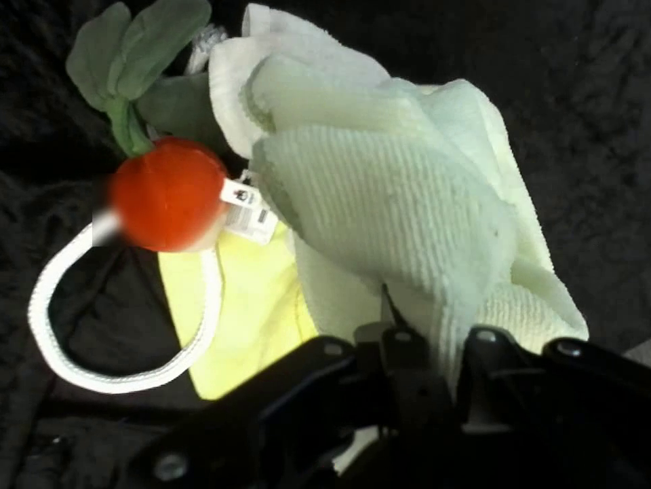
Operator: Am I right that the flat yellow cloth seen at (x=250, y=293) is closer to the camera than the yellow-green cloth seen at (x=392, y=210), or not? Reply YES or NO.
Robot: NO
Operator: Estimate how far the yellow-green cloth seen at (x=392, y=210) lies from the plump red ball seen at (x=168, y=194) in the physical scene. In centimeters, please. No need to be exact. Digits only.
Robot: 20
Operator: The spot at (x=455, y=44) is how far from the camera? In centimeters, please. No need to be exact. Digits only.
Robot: 37
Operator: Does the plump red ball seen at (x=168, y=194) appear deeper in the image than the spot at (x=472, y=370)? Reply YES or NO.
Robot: YES
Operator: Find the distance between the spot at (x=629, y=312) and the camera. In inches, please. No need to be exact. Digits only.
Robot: 18
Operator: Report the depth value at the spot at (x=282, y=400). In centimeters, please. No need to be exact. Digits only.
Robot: 10
